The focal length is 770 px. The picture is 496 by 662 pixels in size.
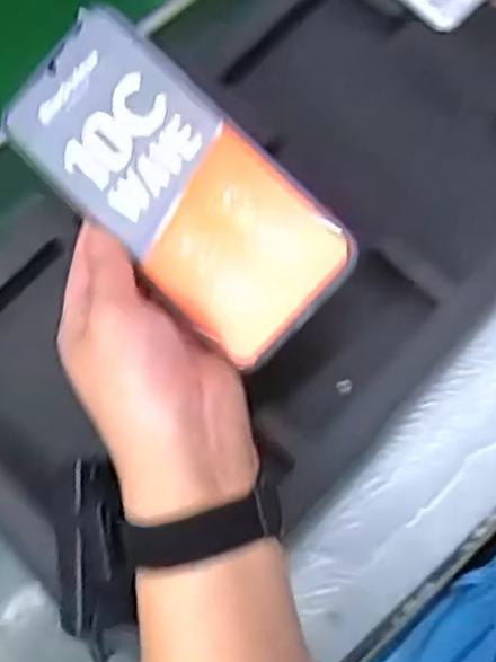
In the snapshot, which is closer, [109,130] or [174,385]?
[174,385]

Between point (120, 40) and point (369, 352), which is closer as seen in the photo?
point (120, 40)

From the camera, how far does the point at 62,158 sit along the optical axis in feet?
1.200

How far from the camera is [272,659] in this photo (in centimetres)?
30.7

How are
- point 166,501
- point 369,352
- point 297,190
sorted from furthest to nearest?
point 369,352 > point 297,190 > point 166,501

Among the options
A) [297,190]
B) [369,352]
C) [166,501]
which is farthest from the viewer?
[369,352]

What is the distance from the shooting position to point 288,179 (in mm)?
348

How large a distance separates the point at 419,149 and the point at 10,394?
0.268m

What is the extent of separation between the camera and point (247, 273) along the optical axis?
360 millimetres

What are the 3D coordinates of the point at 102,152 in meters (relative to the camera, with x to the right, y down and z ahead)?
(-0.068, -0.084, 0.363)

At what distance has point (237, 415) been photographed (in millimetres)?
326

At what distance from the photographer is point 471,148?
43.6cm

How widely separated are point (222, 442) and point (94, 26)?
0.202 meters

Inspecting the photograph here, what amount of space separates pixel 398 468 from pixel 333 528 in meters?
0.051

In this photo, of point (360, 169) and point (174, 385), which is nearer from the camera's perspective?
point (174, 385)

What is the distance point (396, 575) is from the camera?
0.445m

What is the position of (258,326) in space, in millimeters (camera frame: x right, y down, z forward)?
(5, -2, 361)

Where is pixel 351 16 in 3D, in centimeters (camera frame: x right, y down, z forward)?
(6.4, -19.4, 46.2)

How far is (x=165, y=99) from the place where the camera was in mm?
355

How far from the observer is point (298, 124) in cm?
43.9

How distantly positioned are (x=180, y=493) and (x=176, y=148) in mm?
155

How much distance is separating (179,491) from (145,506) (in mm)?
14
